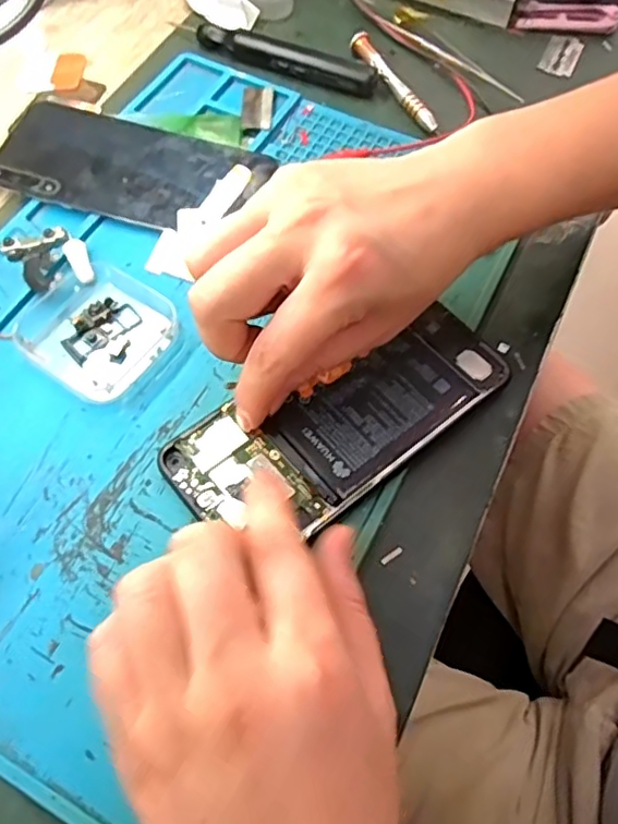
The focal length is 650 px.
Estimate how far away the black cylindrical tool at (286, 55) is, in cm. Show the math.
Edges: (196, 36), (376, 83)
Actual span parallel to the image plane ≈ 12.1 cm
Span in pixels = √((376 − 196)² + (83 − 36)²) = 186 px
Distance = focal length × actual span ÷ span in pixels = 650 × 12.1 ÷ 186 = 42.3 cm
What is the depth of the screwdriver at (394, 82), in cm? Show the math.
Edges: (353, 35), (434, 134)
Actual span parallel to the image plane ≈ 8.2 cm
Span in pixels = √((434 − 353)² + (134 − 35)²) = 128 px
Distance = focal length × actual span ÷ span in pixels = 650 × 8.2 ÷ 128 = 41.6 cm
